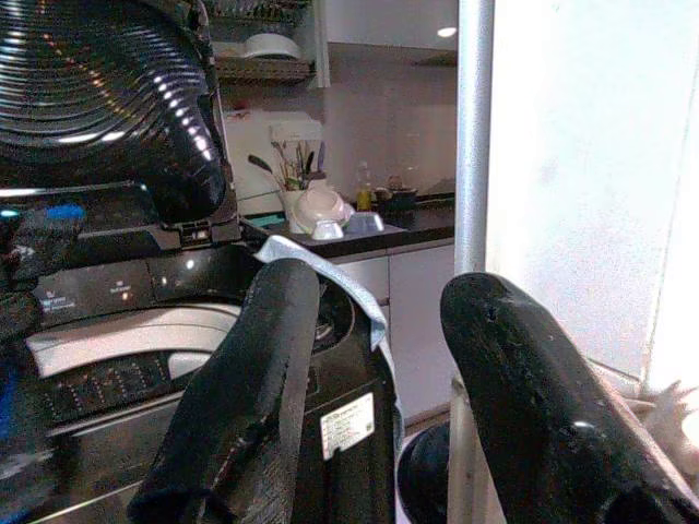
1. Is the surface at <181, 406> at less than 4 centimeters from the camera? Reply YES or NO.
NO
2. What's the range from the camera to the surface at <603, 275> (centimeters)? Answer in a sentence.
Relative to the camera, the surface at <603, 275> sits at a depth of 29.9 centimeters.
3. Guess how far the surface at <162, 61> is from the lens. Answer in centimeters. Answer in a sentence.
Along the camera's viewing axis, the surface at <162, 61> is 59.4 centimeters out.
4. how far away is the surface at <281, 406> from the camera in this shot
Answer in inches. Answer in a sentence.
The distance between the lens and the surface at <281, 406> is 2.5 inches.
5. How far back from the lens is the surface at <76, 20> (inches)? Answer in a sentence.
From where the picture was taken, the surface at <76, 20> is about 21.9 inches away.
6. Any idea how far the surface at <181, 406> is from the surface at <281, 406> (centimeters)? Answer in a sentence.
The straight-line distance between the surface at <181, 406> and the surface at <281, 406> is 1.4 centimeters.
